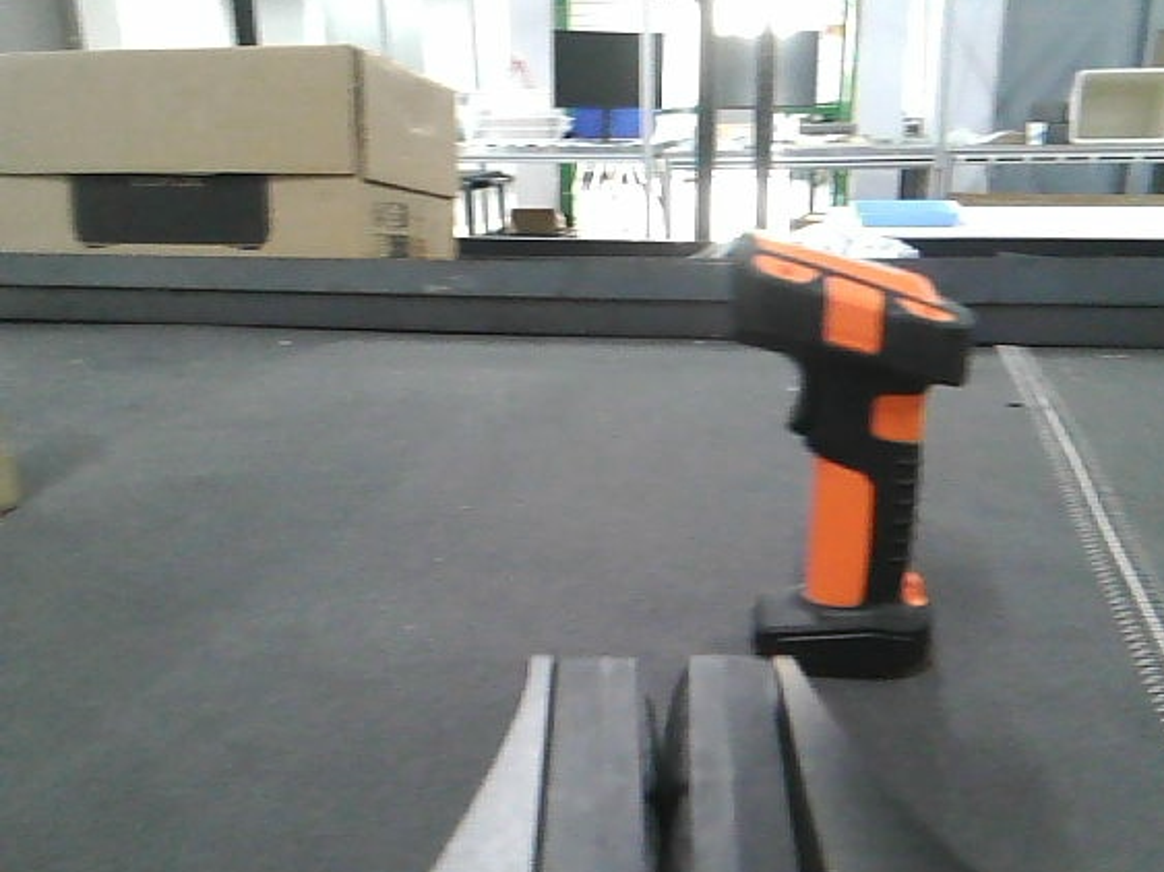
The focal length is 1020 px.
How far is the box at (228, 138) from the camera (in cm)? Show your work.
True size: about 21.3 cm
Opposite edges: (227, 250), (230, 47)
Size in pixels = sqrt((230 - 227)^2 + (250 - 47)^2) = 203 px
Depth = focal length * true size / size in pixels = 1020 * 21.3 / 203 = 107.0 cm
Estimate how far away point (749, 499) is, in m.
0.633
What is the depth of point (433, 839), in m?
0.347
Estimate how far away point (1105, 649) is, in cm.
46.0
